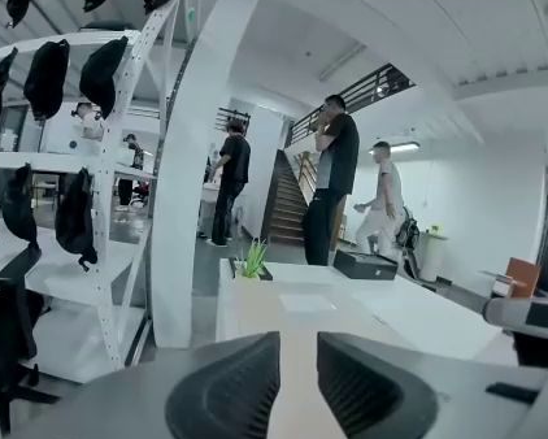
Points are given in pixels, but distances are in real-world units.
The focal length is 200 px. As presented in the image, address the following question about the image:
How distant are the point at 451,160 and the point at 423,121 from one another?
2.903 ft

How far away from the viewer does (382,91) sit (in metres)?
3.126

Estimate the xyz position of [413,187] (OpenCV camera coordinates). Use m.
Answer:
(2.767, -0.693, 3.347)

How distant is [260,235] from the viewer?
10.532 ft

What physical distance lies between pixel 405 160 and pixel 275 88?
14.579 feet

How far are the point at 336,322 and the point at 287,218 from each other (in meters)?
3.871

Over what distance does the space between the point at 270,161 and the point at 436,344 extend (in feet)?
10.410

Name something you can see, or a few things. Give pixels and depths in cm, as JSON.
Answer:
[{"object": "board", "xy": [273, 307], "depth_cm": 30.2}]

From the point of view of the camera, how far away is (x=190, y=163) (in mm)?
1019

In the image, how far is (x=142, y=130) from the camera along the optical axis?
516.5 cm

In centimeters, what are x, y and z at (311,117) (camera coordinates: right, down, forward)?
(110.9, -325.7, 582.6)

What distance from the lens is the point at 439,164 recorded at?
113.55 inches

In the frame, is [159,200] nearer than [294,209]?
Yes

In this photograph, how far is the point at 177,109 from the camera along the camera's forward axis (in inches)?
36.72

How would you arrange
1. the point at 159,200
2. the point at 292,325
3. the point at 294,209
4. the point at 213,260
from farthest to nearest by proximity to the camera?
the point at 294,209, the point at 213,260, the point at 159,200, the point at 292,325

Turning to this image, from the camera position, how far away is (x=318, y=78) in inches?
211.52

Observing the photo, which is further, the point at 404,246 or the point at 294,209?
the point at 294,209

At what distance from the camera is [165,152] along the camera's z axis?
946mm
